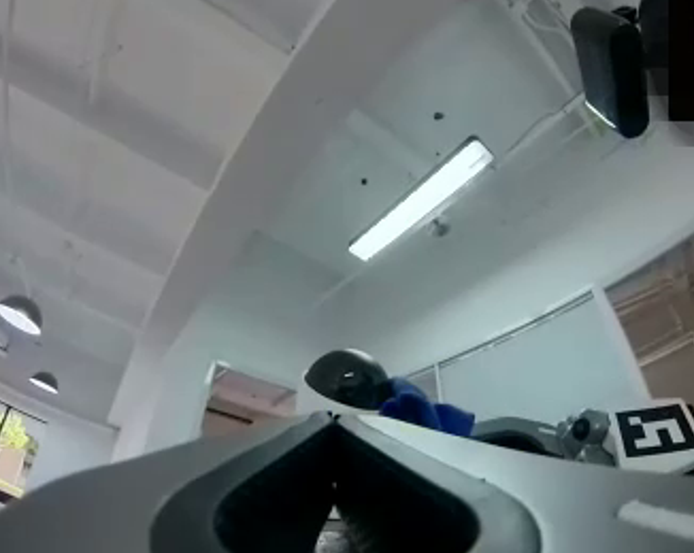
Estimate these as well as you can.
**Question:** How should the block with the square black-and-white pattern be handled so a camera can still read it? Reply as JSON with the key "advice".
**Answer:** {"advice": "Hold it by its edges and keep the patterned face uncovered and clean."}

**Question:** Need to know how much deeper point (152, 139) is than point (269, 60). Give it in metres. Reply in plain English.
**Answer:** Point (152, 139) sits 0.43 m further back.

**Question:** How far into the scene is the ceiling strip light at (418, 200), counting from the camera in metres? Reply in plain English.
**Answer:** That's 2.00 m.

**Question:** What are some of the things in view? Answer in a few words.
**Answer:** Ceiling lights, gripper jaws, a blue item, a black-and-white marker

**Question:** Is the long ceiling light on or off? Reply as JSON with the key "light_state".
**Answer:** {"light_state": "on"}

